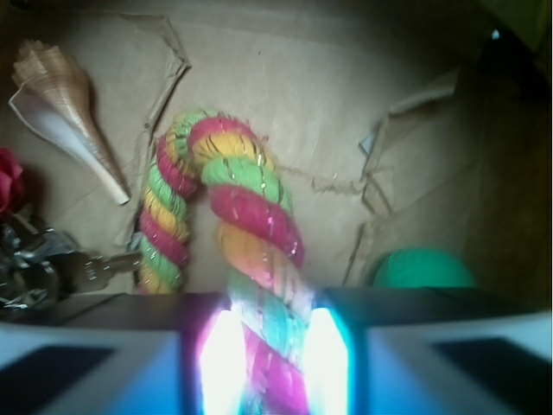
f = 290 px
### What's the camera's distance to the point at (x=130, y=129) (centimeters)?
13.3cm.

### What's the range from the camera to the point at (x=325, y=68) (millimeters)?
136mm.

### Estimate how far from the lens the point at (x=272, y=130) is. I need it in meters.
0.135m.

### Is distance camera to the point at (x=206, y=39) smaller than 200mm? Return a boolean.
True

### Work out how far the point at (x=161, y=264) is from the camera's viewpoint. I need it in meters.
0.122m.

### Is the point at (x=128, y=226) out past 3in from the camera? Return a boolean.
True

